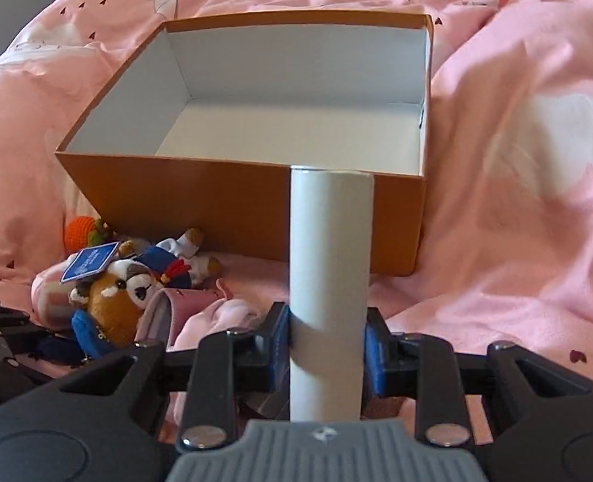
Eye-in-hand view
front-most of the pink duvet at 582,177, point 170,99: The pink duvet at 582,177.
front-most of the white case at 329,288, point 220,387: Point 220,387.
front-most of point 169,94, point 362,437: Point 362,437.
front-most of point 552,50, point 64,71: Point 552,50.
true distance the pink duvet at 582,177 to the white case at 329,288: 24.6 cm.
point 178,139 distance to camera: 46.0 cm.
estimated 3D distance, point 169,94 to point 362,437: 47.6 cm.
